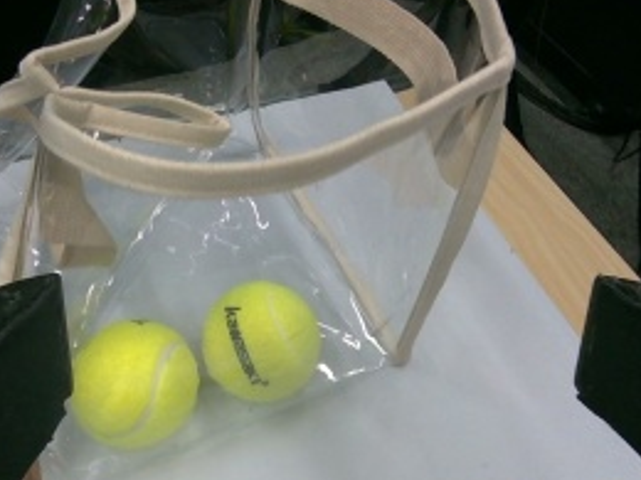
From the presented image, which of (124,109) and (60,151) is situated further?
(124,109)

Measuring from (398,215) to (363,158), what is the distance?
264 millimetres

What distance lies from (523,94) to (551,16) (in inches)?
9.01

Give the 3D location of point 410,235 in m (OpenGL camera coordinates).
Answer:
(0.066, 0.003, -0.406)

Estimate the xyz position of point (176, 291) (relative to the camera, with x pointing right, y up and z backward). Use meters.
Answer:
(-0.096, -0.034, -0.349)

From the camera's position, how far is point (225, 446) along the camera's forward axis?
0.296 meters

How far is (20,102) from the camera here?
0.221 m

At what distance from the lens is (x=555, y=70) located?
1.573 metres

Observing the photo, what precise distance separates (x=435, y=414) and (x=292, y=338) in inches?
4.45

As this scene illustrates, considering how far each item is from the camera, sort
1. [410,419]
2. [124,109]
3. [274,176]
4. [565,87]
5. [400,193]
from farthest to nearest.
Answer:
[565,87], [400,193], [410,419], [124,109], [274,176]

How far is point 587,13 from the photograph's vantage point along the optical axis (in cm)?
145.3

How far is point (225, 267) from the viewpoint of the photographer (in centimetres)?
36.6

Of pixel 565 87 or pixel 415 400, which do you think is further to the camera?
pixel 565 87

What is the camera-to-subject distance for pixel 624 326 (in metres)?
0.085

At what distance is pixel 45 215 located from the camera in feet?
0.685

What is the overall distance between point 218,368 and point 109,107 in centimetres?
14.1

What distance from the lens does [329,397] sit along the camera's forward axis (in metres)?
0.322

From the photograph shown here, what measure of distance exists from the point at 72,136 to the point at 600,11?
5.221 ft

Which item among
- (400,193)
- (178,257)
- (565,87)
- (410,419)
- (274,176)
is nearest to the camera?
(274,176)

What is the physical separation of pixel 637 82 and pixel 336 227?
1365 millimetres

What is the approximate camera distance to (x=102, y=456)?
281 millimetres

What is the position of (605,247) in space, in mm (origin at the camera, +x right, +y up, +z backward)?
(230, -6, -452)

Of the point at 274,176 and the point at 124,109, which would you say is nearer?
the point at 274,176
